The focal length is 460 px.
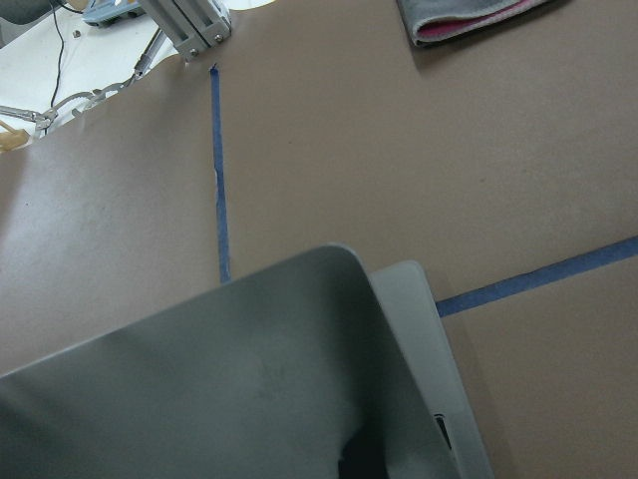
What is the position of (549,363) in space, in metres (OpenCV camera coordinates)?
(0.119, 0.065, 0.239)

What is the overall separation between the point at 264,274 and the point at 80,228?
41.8 centimetres

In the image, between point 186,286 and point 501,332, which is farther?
point 186,286

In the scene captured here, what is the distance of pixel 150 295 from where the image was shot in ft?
1.28

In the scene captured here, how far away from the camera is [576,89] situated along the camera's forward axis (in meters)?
0.30

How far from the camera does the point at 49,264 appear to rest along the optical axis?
476mm

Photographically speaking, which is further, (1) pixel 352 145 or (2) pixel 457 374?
(1) pixel 352 145

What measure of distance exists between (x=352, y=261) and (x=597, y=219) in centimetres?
19.8

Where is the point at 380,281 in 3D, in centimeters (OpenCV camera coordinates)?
(3.8, 2.8, 29.3)

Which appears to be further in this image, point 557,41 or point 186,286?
point 186,286

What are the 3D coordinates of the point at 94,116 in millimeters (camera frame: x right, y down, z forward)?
(-284, -153, 580)

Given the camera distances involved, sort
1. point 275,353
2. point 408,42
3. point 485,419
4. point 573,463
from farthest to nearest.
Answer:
point 408,42, point 485,419, point 573,463, point 275,353

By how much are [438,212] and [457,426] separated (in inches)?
5.30

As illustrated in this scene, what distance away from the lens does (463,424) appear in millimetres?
236

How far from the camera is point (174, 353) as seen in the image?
0.510ft

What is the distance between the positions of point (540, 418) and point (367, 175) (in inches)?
7.71

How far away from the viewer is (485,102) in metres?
0.33

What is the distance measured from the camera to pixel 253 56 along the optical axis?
48.5cm

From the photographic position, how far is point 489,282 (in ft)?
0.89

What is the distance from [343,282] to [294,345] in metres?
0.03

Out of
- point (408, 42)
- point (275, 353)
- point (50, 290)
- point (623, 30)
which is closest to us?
point (275, 353)

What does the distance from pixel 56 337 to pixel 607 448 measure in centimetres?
42.7

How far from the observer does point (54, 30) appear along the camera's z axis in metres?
1.04
